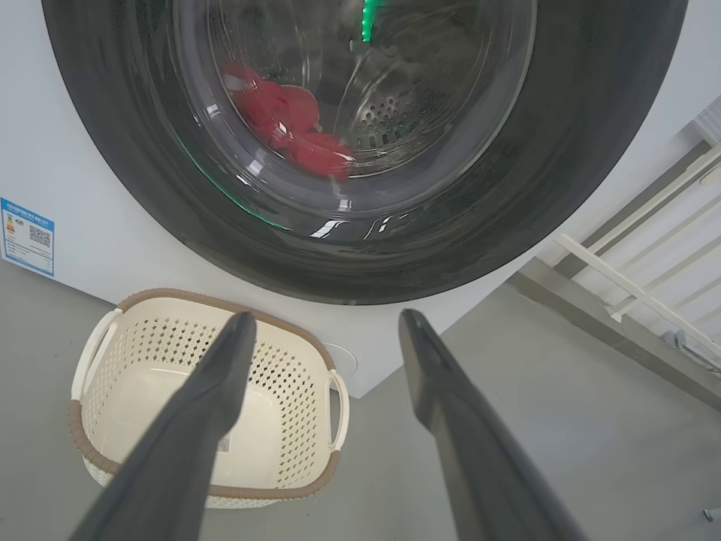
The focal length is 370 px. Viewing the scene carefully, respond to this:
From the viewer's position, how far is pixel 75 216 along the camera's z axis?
0.391m

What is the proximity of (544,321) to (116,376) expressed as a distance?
129.3cm

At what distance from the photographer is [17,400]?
0.369 m

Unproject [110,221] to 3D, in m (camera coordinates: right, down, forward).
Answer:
(-0.290, -0.057, 0.394)

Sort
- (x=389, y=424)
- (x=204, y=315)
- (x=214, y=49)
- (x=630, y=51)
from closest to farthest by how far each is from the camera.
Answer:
(x=630, y=51)
(x=214, y=49)
(x=204, y=315)
(x=389, y=424)

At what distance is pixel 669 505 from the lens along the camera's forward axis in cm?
97.1

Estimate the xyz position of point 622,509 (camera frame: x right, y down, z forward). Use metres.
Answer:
(0.593, 0.542, 0.858)

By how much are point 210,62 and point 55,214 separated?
0.259 meters

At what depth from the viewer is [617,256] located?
1514mm

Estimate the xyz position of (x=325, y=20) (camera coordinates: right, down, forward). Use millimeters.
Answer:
(-34, -246, 347)

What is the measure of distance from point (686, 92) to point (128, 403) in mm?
659

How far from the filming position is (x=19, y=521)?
0.312 meters

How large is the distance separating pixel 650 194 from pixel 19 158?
1.736 metres

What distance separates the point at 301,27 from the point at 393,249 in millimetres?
242

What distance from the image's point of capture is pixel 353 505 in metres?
0.520

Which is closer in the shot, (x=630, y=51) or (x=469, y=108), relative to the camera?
(x=630, y=51)

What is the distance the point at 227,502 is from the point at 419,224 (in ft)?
1.161

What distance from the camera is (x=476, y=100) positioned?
0.342m

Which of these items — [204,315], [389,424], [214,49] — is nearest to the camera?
[214,49]

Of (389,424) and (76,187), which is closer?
(76,187)

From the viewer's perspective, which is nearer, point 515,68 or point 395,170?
point 515,68

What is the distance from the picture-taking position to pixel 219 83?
36.2 centimetres

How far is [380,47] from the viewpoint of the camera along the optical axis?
0.357m
